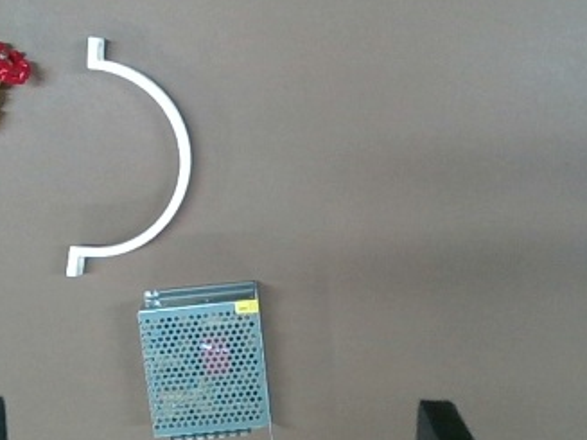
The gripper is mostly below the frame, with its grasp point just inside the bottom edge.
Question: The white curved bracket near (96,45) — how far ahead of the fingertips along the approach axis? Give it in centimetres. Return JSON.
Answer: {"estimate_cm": 40.6}

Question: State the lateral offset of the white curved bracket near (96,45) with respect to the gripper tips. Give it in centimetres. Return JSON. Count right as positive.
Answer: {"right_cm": -11.8}

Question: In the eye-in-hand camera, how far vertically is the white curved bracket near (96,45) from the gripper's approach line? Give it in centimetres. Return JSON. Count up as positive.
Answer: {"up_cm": 13.0}

